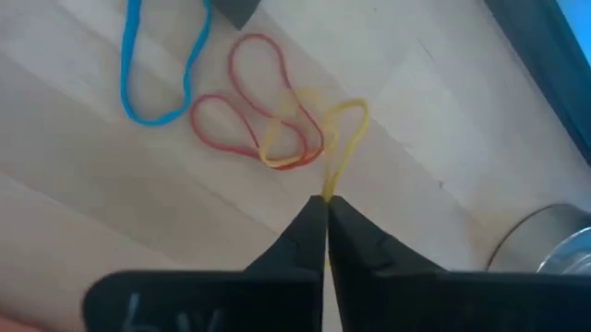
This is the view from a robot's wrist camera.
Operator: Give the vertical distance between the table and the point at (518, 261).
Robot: 1.5 centimeters
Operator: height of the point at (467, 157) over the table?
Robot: 0.0 centimeters
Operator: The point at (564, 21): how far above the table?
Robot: 1.9 centimeters
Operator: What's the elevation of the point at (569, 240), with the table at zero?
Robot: 2.7 centimeters
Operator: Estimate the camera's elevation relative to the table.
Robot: 16.4 centimeters
